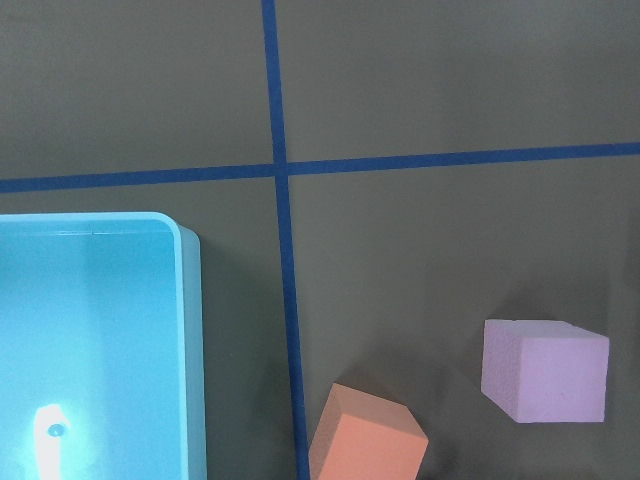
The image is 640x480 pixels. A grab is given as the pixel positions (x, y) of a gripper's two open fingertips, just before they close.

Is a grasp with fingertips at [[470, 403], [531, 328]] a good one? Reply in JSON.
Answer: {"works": false, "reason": "finger_hits_object"}

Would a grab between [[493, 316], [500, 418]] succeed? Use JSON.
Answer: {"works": true}

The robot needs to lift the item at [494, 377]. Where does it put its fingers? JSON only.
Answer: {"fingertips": [[510, 425], [517, 308]]}

